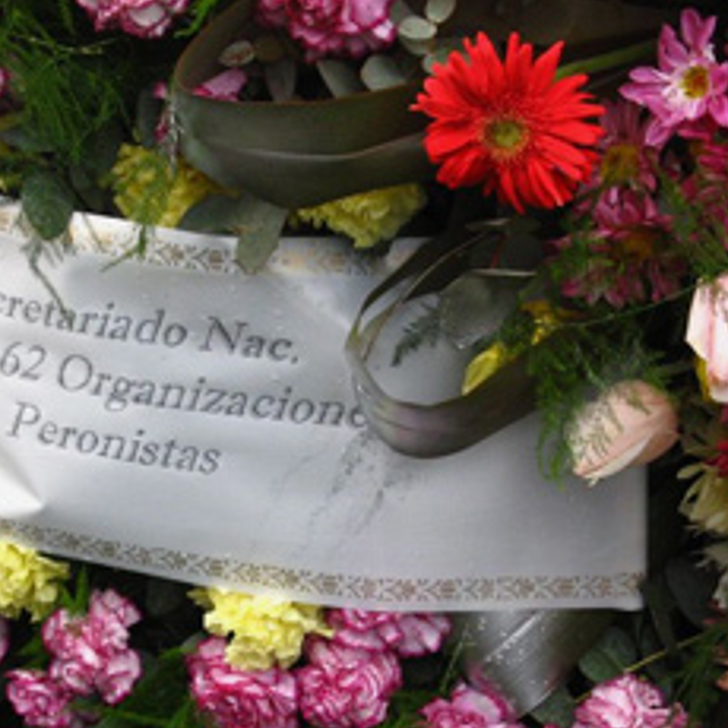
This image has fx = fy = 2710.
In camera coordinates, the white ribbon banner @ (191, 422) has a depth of 1.40 m.
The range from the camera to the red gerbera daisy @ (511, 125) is 1.23 m.
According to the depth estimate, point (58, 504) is 1.42 m from the camera.
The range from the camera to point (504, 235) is 1.34 m.
